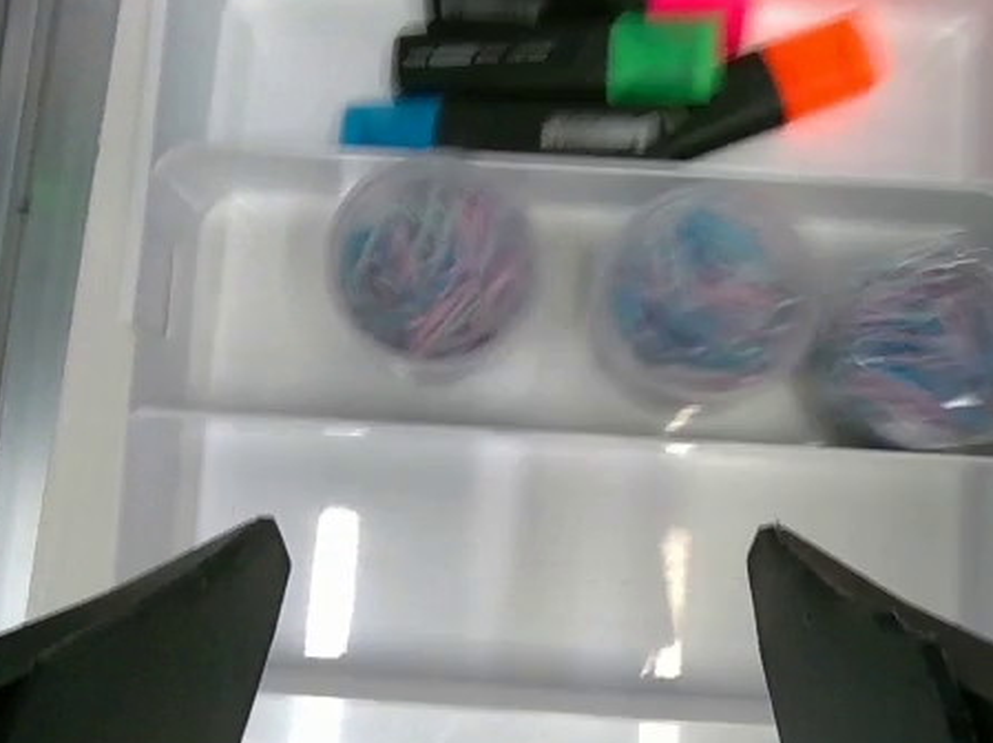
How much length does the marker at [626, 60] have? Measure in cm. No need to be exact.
10
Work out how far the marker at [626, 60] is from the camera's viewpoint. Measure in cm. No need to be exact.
28
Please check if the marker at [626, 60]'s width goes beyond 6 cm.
No
